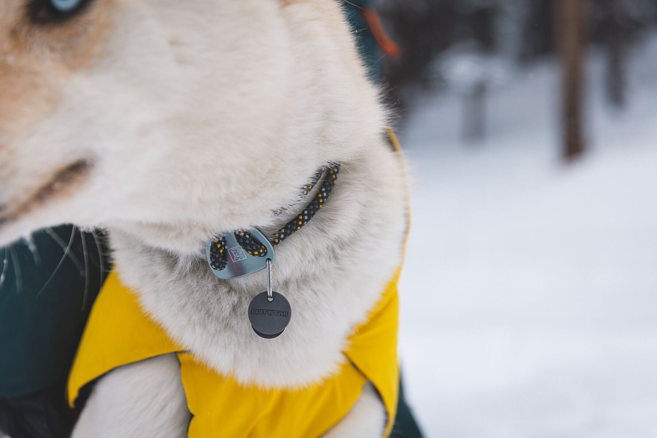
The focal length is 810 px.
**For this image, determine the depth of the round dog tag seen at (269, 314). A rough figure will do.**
Around 55 centimeters.

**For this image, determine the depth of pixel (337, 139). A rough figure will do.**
Around 57 centimeters.

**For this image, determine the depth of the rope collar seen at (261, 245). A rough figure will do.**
Around 56 centimeters.

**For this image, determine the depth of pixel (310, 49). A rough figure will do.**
Around 54 centimeters.

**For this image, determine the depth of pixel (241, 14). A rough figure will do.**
Around 49 centimeters.

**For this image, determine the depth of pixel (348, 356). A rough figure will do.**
Around 60 centimeters.

